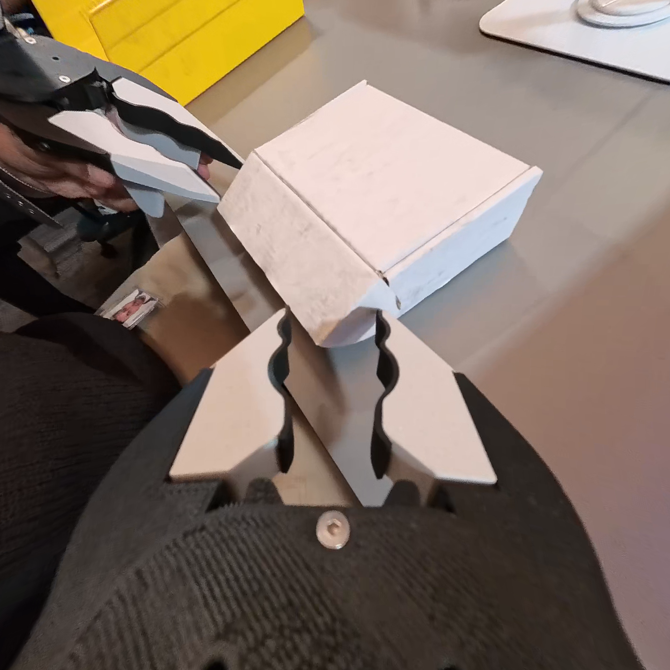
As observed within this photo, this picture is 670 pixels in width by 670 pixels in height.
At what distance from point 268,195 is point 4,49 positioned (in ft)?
0.622

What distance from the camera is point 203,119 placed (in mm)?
352

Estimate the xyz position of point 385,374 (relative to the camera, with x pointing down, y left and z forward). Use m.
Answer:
(0.015, -0.019, 0.108)

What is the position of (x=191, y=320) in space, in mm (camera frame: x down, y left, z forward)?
(-16, 162, 317)

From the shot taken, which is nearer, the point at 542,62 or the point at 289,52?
the point at 542,62

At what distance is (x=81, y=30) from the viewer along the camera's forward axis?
1.274ft

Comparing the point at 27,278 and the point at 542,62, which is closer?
the point at 542,62

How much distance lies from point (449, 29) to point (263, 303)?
1.268ft

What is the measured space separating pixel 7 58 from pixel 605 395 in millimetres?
407

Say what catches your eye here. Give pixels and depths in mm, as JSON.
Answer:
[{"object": "yellow bin", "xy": [174, 36], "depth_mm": 319}]

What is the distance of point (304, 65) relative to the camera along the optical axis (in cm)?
35.5

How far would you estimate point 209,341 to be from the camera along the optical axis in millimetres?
306

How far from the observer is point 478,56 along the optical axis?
0.948ft

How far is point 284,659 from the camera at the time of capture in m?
0.037

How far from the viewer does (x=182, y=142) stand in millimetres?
219

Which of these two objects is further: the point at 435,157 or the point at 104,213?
the point at 104,213

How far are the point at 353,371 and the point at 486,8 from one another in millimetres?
448

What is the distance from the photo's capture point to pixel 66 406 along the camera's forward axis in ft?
0.644
